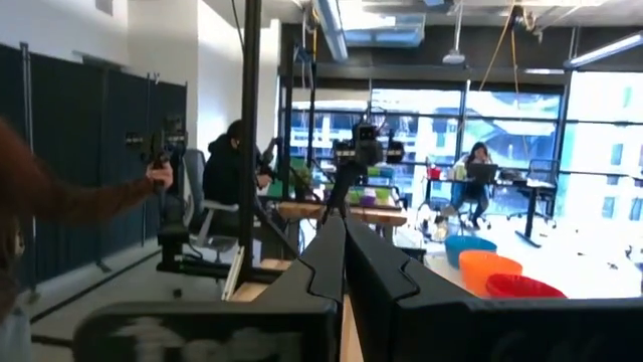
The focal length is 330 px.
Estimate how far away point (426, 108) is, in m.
4.850
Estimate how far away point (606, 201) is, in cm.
469.2
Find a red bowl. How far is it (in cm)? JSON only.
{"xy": [522, 288], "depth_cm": 60.1}
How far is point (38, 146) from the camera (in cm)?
230.5
